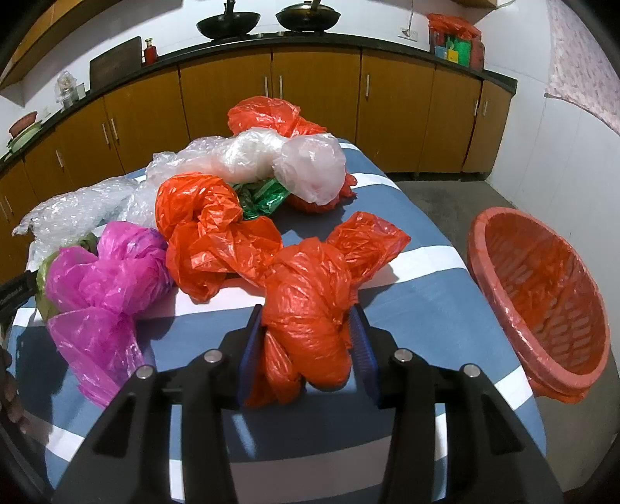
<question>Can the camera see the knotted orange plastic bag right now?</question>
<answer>yes</answer>
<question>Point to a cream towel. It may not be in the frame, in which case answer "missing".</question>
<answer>missing</answer>
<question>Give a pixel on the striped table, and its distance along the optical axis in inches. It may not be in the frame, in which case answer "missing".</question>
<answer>(426, 302), 6.1 inches</answer>
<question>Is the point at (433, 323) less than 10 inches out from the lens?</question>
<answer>yes</answer>
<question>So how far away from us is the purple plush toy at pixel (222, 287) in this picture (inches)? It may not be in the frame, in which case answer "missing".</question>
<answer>missing</answer>
